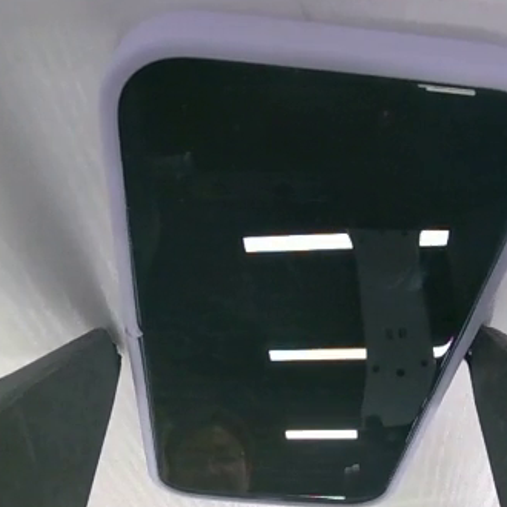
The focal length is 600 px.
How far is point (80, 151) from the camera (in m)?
0.113
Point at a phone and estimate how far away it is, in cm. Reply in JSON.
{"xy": [321, 183], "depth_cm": 10.3}
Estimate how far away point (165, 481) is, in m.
0.183
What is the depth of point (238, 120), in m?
0.095
